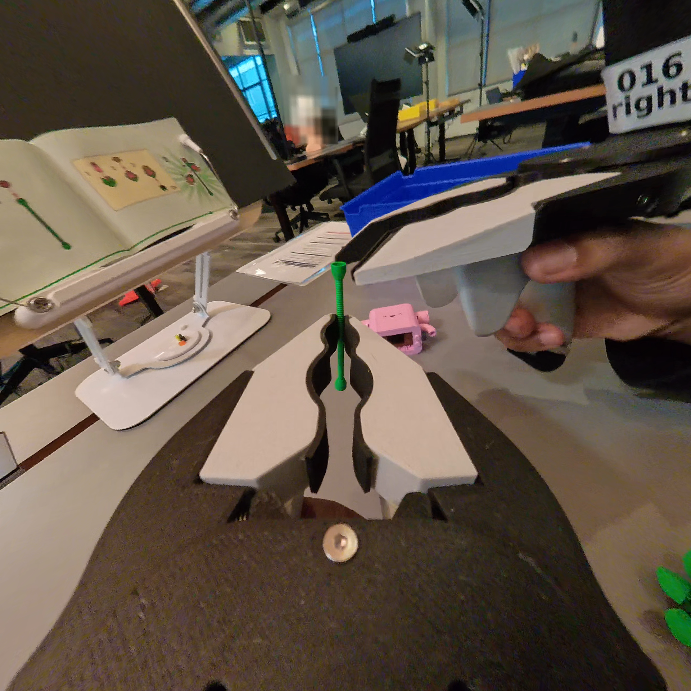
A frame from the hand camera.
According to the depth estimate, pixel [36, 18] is 238 millimetres from the camera.
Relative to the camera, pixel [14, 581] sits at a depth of 198 millimetres.
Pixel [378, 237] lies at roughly 135 millimetres from the camera.
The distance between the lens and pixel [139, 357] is 392 millimetres.
